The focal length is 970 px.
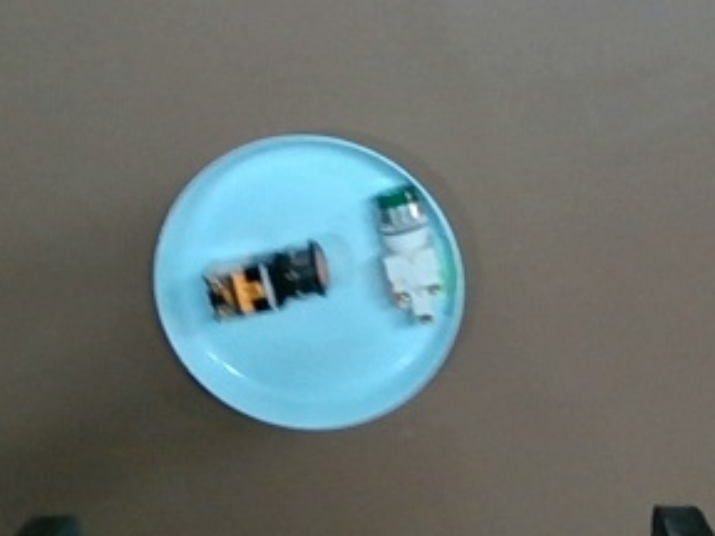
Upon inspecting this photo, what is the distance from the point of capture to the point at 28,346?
63.2 centimetres

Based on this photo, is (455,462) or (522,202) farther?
(455,462)

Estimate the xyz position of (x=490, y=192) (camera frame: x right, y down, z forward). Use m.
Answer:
(0.081, -0.046, 0.576)

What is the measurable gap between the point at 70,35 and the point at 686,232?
0.386 m

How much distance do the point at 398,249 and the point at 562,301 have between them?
0.113 meters

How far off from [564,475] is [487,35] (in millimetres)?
286

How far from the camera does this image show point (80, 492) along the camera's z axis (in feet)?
2.166

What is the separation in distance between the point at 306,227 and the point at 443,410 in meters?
0.147

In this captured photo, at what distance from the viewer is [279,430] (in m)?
0.636

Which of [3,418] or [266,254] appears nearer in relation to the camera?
[266,254]

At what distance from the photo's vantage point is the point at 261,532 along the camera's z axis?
659 mm

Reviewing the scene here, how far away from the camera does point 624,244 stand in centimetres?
57.8

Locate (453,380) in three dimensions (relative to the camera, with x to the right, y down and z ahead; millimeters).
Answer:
(61, 70, 615)

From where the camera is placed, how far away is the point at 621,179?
56.7 cm

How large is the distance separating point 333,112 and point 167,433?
0.773 ft

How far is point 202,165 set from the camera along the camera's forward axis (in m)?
0.588

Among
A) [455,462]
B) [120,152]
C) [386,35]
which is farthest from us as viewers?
[455,462]

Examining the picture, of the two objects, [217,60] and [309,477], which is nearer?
[217,60]

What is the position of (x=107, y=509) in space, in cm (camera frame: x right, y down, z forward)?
(-16.2, 15.6, 66.2)

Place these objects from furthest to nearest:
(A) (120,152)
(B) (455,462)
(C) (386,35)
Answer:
1. (B) (455,462)
2. (A) (120,152)
3. (C) (386,35)

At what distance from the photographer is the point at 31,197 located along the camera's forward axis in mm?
602

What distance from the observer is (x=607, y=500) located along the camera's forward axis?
2.068 feet

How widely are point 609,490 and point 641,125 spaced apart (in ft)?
0.784
